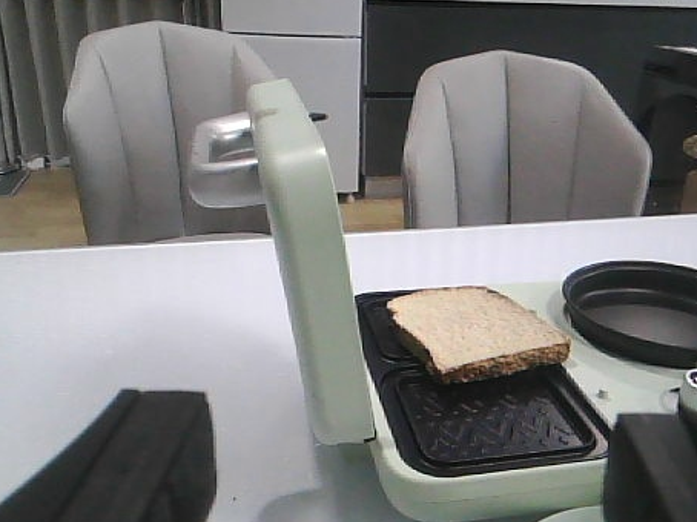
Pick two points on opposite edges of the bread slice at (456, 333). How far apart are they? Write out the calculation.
Physical size ~ 10.8 cm
Edge pixels: (402, 343), (542, 319)
Apparent size = sqrt((542 - 402)**2 + (343 - 319)**2) = 142 px
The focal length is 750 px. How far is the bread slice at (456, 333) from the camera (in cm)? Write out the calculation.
Distance = focal length * physical size / apparent size = 750 * 10.8 / 142 = 57.0 cm
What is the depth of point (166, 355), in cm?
65.0
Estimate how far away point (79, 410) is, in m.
0.57
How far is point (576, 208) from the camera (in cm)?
146.6
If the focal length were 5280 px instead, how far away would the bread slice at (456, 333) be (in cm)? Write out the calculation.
Distance = focal length * physical size / apparent size = 5280 * 10.8 / 142 = 401.6 cm
